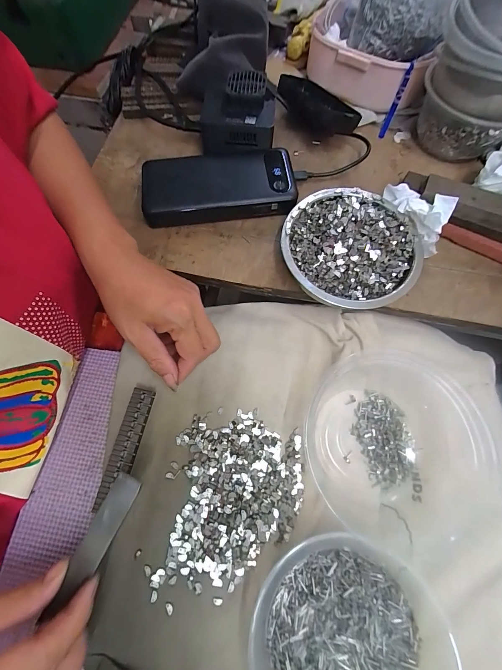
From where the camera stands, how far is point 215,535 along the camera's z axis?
232mm

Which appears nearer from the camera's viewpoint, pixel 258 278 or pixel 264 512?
pixel 264 512

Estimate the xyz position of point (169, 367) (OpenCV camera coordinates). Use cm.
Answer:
(-6.8, 2.6, 24.1)

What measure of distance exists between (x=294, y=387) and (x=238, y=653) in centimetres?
18.8

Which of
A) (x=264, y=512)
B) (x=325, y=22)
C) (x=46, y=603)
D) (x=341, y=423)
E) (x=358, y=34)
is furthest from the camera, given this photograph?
(x=325, y=22)

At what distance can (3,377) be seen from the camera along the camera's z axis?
18.8 centimetres

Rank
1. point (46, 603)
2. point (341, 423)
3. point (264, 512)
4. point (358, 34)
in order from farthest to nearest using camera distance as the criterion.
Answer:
point (358, 34) > point (341, 423) > point (264, 512) > point (46, 603)

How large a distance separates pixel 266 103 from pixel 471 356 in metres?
0.334

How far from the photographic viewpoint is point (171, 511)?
240 mm

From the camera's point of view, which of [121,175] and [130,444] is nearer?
[130,444]

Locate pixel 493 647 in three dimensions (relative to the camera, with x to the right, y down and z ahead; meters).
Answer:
(0.172, 0.222, 0.234)

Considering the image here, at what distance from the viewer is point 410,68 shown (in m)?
0.299

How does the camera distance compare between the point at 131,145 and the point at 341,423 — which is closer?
the point at 341,423

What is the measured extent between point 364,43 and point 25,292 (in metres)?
0.413

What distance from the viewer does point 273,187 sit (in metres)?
0.287

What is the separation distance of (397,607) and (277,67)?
55.5 centimetres

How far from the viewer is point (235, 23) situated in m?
0.305

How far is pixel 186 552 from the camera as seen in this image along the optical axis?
0.760 ft

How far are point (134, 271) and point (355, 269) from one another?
19.0 cm

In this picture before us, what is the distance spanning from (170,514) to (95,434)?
9.4 cm

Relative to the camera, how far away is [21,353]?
191 mm

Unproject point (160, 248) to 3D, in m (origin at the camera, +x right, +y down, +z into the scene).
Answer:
(-0.093, -0.089, 0.291)

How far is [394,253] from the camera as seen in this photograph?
0.885 ft
